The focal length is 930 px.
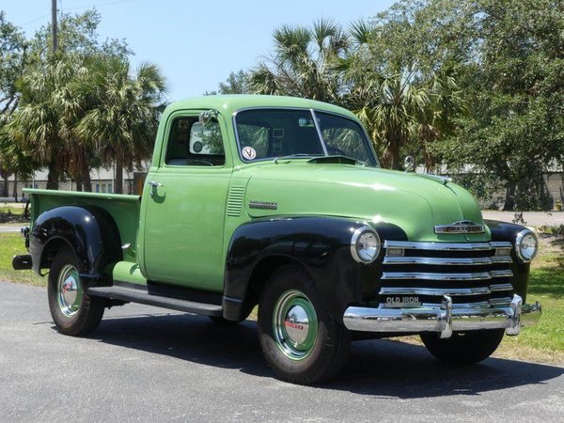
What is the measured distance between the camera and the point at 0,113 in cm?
4569

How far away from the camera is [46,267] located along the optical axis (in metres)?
9.58

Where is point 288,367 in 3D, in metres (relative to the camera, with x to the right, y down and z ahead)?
(0.04, 1.14, 6.79)

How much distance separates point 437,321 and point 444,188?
3.64 feet

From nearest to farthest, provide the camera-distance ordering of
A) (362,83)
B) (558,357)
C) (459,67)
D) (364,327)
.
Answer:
1. (364,327)
2. (558,357)
3. (459,67)
4. (362,83)

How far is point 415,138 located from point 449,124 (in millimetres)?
889

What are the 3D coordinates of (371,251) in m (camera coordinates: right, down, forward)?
(0.61, 0.27, 6.30)

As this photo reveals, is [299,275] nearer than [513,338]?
Yes

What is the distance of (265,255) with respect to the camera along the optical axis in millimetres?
6863

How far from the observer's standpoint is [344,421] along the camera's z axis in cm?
567

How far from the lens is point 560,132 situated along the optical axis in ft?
46.8

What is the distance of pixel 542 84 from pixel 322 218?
29.9ft

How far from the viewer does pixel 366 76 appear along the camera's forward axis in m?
20.1

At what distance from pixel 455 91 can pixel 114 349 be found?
1378 cm

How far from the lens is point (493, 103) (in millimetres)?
15148

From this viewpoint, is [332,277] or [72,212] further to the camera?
[72,212]

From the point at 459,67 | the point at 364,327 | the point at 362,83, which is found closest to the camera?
the point at 364,327

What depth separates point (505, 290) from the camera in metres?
6.98

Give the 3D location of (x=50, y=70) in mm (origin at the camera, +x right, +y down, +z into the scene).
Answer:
(-7994, -4848, 32031)

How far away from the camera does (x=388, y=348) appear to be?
8602 millimetres

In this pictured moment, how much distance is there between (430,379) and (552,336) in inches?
100

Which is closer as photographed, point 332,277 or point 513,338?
point 332,277

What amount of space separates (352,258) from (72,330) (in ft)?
12.4
